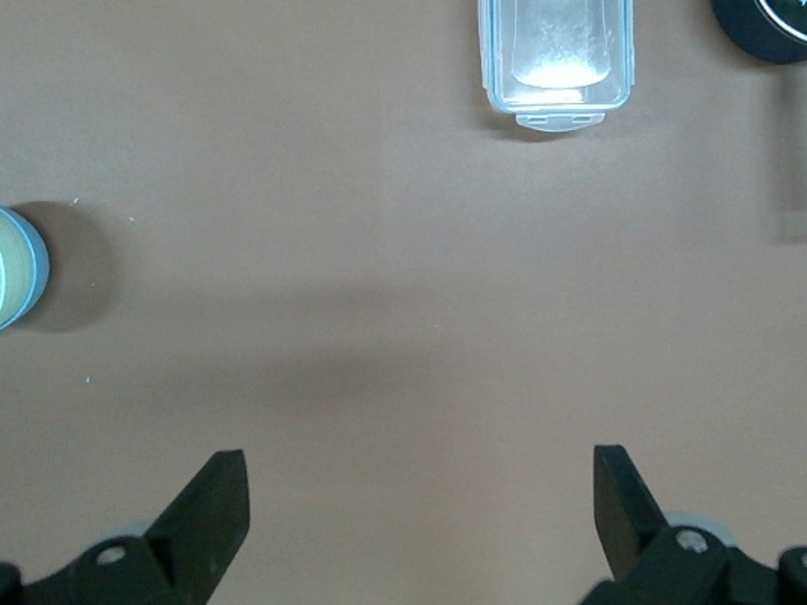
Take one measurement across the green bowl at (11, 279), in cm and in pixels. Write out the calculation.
Real size ≈ 10.7 cm
Edge pixels: (11, 210), (11, 324)
Size in the image = 324 − 210 = 114 px
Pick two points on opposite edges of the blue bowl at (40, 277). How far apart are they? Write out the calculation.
Real size ≈ 10.7 cm
Edge pixels: (11, 210), (11, 324)
Size in the image = 324 − 210 = 114 px
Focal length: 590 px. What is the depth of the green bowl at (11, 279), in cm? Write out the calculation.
Distance = focal length × real size / size in the image = 590 × 10.7 / 114 = 55.4 cm
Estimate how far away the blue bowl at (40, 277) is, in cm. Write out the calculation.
Distance = focal length × real size / size in the image = 590 × 10.7 / 114 = 55.4 cm
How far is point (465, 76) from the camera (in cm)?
59.9
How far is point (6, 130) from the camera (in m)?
0.593
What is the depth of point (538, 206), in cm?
61.0
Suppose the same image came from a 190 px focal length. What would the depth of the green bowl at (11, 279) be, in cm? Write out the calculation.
Distance = focal length × real size / size in the image = 190 × 10.7 / 114 = 17.8 cm
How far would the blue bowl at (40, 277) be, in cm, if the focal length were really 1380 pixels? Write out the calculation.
Distance = focal length × real size / size in the image = 1380 × 10.7 / 114 = 129.5 cm
